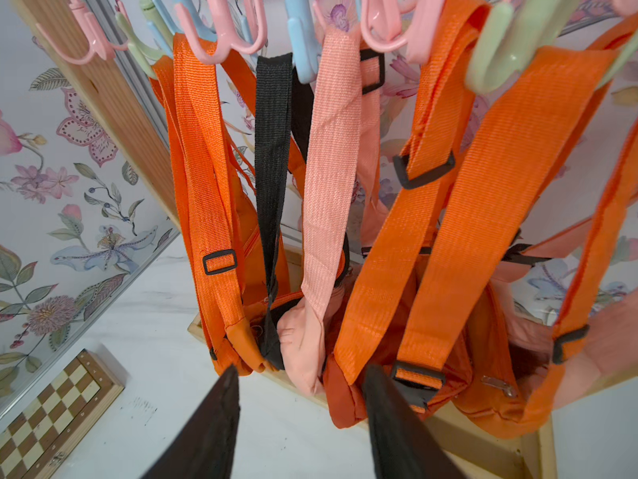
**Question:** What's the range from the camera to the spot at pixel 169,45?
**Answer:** Roughly 214 mm.

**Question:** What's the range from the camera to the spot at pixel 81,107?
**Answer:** Roughly 509 mm.

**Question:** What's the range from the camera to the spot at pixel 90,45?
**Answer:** Roughly 223 mm.

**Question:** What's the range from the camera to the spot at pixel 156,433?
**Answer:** Roughly 451 mm.

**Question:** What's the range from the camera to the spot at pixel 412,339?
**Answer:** Roughly 236 mm.

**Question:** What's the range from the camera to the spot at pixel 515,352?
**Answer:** Roughly 338 mm.

